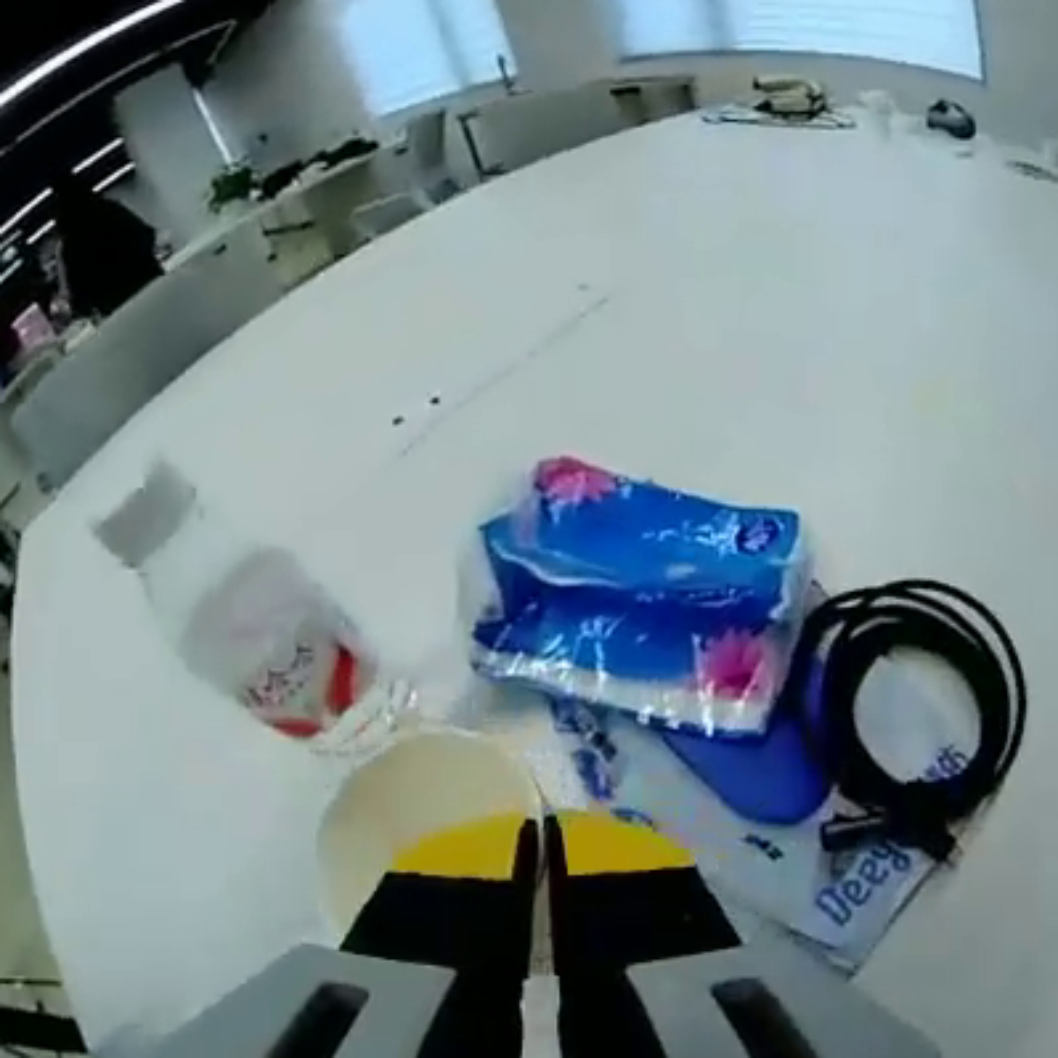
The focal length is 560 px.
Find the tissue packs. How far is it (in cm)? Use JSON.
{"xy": [637, 592], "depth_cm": 22.1}
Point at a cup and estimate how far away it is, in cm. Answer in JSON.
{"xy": [420, 807], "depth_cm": 13.5}
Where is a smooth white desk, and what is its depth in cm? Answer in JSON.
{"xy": [871, 335], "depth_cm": 35.7}
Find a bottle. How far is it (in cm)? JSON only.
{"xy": [247, 621], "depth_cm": 15.6}
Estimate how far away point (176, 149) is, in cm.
327.4
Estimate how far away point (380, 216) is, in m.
2.053
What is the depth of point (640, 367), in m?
0.391
